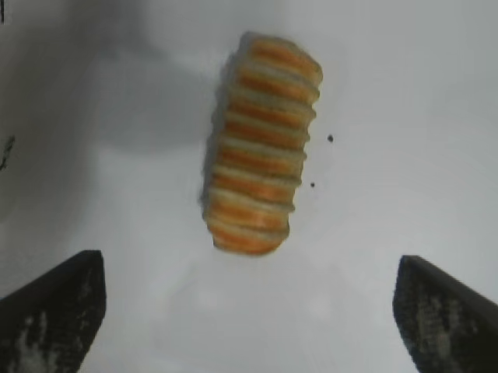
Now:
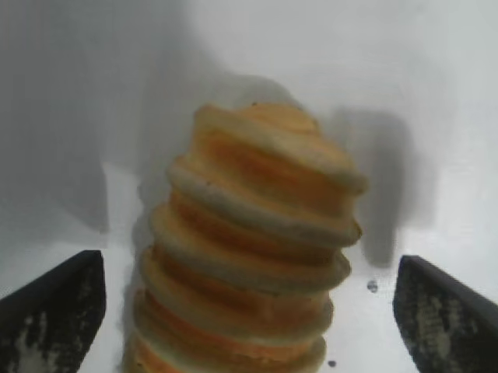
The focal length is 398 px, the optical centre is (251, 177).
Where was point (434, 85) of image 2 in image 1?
[334, 56]
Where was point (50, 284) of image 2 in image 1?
on the gripper
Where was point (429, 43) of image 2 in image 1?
[329, 34]
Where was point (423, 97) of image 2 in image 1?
[328, 63]
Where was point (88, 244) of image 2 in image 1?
[147, 161]
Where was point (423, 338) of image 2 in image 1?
on the gripper
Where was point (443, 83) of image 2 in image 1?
[338, 55]
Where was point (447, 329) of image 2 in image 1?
on the gripper
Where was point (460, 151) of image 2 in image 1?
[352, 91]
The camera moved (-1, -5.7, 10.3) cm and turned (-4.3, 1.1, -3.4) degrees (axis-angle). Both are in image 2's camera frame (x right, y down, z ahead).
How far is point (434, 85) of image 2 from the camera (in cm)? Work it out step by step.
Match in image 1: (334, 56)
Lens distortion: small
With the camera's turn undone = (334, 56) rotated by (4.3, -1.1, 3.4) degrees = (336, 28)
Disparity in x = 336 - 434 = -98 px
Pixels from centre = 336 - 251 = 85 px
Depth = (focal length · move right - pixels from centre · move ahead) / disparity = (398 · (-1) - 85 · 10.3) / (-98) = (-398 - 875.5) / (-98) = -1273.5 / (-98) = 13.0 cm
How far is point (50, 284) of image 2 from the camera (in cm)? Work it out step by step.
Match in image 1: it moves with the camera, so can't triangulate
Depth by eye ≈ 9.4 cm
